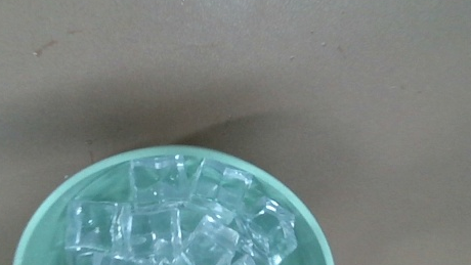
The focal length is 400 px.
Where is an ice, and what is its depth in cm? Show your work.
Pixel: (208, 252)
Endpoints: (188, 239), (228, 262)
Apparent size = sqrt((228 - 188)^2 + (262 - 239)^2) = 46 px
Actual size: about 2.0 cm
Depth = focal length * actual size / apparent size = 400 * 2.0 / 46 = 17.4 cm
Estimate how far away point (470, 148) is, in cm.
20.2
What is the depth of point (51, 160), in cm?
19.8
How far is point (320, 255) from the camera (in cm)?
16.3
